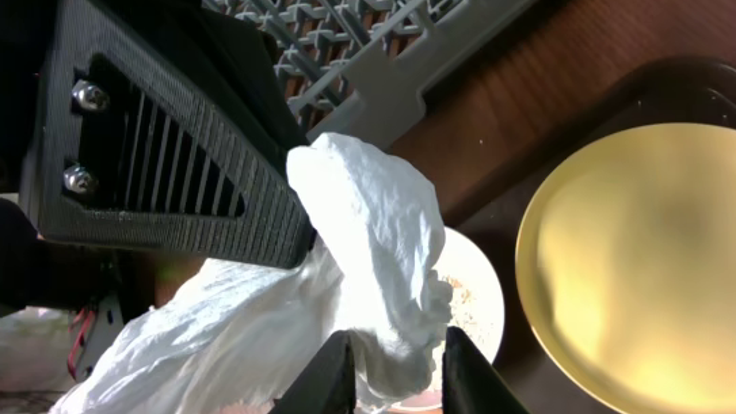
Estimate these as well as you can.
The camera is separated from the spot at x=225, y=106 by 9.6 centimetres.
Of the pair the spot at x=514, y=369 and the spot at x=325, y=268, the one farther out is the spot at x=514, y=369.
The spot at x=206, y=323 sits 9.2 centimetres from the camera.
The range from the camera to the spot at x=330, y=33 is 43.3 centimetres.
A straight line from the spot at x=206, y=323 to the spot at x=330, y=33 would be 39.3 centimetres long.
